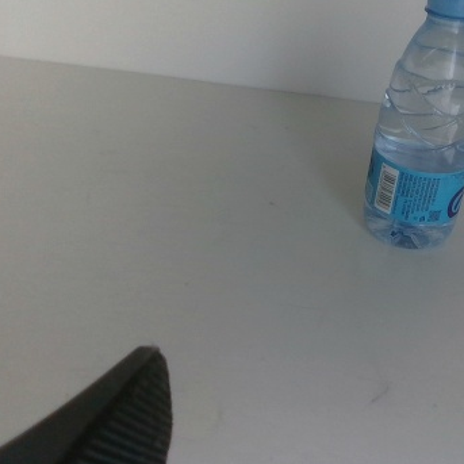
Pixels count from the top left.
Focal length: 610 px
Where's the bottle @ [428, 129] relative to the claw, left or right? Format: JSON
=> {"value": "right"}
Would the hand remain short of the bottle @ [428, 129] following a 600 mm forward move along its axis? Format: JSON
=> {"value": false}
